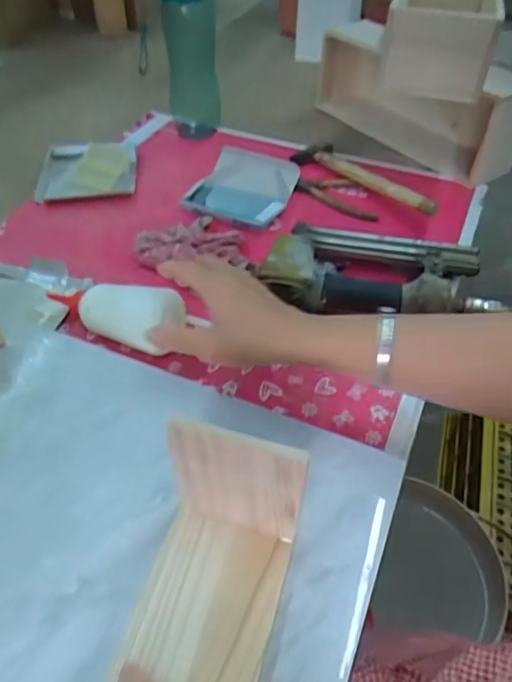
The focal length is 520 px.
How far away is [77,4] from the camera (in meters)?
1.25

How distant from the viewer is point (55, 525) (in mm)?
378

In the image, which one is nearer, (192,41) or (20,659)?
(20,659)

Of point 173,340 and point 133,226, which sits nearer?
point 173,340

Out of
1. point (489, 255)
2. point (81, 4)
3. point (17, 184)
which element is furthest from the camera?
point (489, 255)

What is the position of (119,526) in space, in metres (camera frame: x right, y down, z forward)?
(-0.100, 0.136, 0.380)

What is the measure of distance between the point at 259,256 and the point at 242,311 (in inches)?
9.98

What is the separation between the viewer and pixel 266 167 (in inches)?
28.15

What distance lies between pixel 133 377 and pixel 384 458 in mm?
233

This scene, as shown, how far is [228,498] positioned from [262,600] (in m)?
0.07

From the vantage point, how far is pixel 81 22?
123.8 centimetres

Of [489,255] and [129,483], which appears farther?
[489,255]

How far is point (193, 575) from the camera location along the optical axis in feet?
1.21

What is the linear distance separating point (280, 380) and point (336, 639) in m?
0.22

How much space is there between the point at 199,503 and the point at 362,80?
774 mm

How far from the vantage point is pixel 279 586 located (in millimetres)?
358

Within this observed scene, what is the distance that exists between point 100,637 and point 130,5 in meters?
1.34

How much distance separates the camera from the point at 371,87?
87.1 centimetres

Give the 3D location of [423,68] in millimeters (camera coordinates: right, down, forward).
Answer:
(204, -332, 632)

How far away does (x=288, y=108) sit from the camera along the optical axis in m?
0.99

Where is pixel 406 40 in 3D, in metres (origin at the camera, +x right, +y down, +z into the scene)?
(0.168, -0.335, 0.578)

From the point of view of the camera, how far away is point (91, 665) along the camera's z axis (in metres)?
0.33

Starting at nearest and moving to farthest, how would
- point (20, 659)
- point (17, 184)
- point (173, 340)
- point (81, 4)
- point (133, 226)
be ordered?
point (20, 659), point (173, 340), point (133, 226), point (17, 184), point (81, 4)
